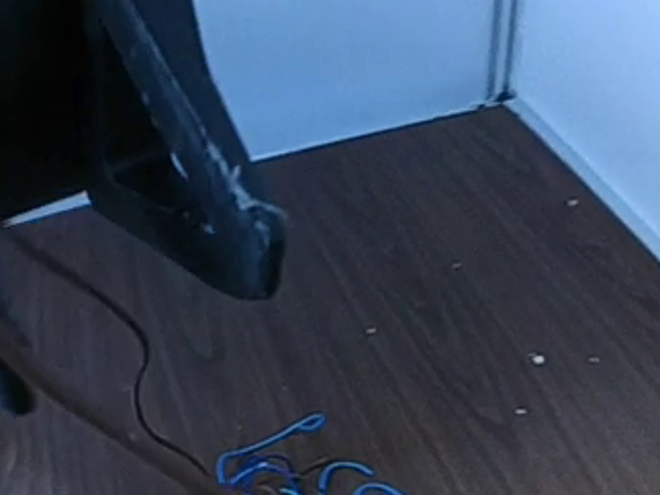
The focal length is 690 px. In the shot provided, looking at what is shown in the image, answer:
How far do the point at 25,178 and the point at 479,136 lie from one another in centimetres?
69.5

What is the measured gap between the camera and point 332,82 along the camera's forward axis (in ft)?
2.704

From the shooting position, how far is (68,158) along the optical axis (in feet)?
0.515

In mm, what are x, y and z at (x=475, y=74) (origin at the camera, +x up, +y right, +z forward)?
(229, 191, 885)

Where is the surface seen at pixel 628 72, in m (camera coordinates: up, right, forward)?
(0.176, 0.301, 0.641)

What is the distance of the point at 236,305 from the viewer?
619 millimetres

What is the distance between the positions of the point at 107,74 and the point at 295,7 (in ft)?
2.115

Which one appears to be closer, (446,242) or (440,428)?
(440,428)

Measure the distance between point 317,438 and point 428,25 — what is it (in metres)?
0.528

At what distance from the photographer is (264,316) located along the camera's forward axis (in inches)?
23.88

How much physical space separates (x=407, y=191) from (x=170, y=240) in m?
0.601

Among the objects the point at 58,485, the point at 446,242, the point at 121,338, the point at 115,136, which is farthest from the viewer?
the point at 446,242

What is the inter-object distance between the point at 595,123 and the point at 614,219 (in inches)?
4.79

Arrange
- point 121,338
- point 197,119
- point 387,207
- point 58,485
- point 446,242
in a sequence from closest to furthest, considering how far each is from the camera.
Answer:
point 197,119 < point 58,485 < point 121,338 < point 446,242 < point 387,207

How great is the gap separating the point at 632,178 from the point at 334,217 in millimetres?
318

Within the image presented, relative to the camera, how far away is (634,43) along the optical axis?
62.2 centimetres

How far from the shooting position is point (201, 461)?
503 millimetres

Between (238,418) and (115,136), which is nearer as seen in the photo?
(115,136)

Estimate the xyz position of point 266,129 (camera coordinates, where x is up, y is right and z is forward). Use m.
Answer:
(0.142, -0.078, 0.836)

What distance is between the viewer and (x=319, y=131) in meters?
0.860

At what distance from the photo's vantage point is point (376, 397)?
0.538 metres

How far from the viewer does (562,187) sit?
0.716 metres

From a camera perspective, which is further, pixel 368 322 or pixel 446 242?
pixel 446 242
